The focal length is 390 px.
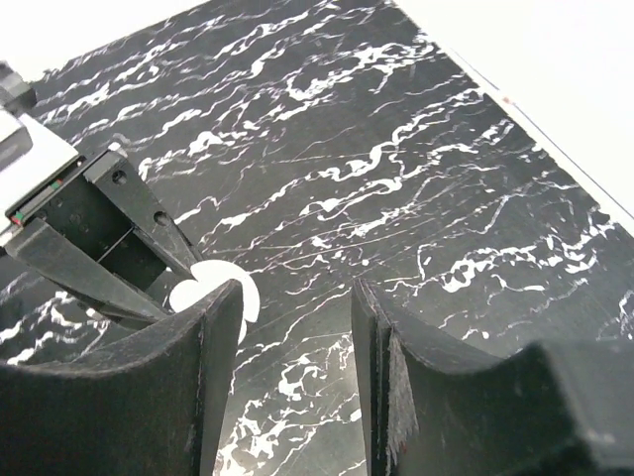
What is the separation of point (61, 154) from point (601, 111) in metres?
0.487

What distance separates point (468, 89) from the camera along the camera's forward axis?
0.499 m

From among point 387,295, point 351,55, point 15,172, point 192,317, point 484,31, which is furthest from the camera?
point 351,55

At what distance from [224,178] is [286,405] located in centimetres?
26.7

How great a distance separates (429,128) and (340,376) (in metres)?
0.311

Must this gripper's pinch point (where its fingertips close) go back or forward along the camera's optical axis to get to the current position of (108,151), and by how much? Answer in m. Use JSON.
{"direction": "forward", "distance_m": 0.066}

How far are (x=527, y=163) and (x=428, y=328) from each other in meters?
0.429

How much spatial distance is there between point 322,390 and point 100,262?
0.740ft

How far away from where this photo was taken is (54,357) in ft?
1.297

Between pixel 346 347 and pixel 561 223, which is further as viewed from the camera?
pixel 561 223

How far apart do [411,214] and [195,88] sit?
1.125ft

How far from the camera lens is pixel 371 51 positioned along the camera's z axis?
0.540 metres

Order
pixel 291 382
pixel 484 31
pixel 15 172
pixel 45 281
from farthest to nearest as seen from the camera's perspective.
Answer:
pixel 484 31
pixel 45 281
pixel 291 382
pixel 15 172

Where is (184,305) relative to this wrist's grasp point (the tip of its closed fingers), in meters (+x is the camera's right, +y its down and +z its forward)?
(-0.067, 0.020, 0.071)

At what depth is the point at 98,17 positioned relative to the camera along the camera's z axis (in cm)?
57.8

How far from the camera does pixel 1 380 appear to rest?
37 mm

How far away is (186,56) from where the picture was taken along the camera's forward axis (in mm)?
564

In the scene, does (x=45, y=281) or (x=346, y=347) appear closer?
(x=346, y=347)

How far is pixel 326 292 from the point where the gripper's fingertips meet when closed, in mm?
256

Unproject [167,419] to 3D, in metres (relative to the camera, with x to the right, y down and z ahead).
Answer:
(-0.027, 0.032, 0.070)

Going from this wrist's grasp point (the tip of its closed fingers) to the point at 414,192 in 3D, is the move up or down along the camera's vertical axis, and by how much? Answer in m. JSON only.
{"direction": "up", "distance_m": 0.072}

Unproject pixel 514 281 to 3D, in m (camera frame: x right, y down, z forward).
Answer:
(0.200, 0.040, 0.393)

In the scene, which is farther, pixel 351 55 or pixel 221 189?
pixel 351 55

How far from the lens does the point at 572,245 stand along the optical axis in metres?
0.403

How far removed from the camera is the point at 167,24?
0.597 metres

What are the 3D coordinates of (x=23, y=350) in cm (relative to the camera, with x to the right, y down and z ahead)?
(-30.7, 11.3, 40.1)

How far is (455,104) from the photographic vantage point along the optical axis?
1.611 feet
